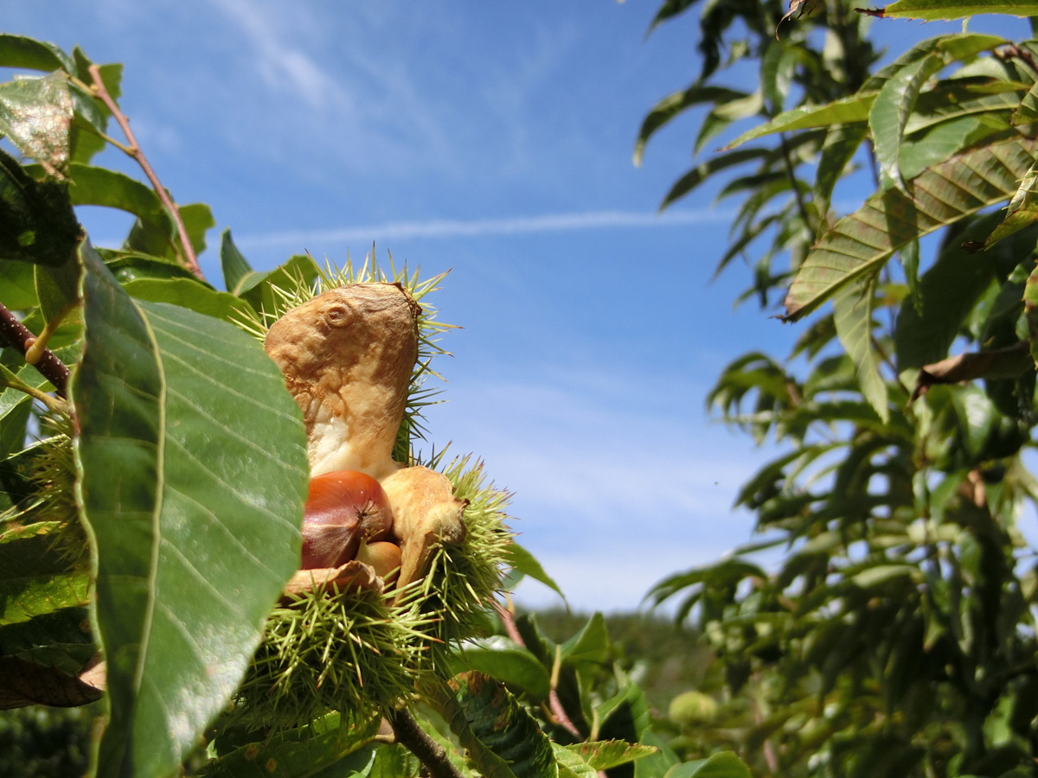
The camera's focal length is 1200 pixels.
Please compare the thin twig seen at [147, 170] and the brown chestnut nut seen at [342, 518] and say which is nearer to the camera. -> The brown chestnut nut.
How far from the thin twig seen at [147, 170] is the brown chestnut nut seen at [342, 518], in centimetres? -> 19.4 centimetres.
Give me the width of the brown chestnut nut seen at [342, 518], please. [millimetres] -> 24 millimetres.
